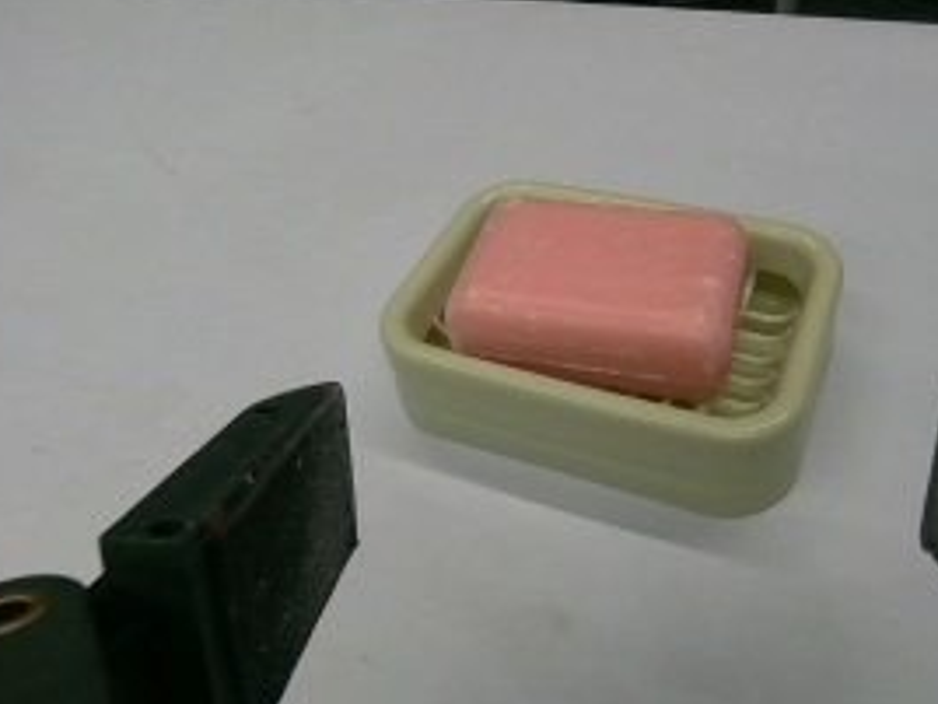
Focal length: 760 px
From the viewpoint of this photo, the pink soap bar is 7.7 inches away.
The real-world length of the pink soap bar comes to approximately 2.9 inches.
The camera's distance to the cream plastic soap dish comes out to 7.4 inches.
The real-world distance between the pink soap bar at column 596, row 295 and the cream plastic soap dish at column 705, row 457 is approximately 1.9 inches.
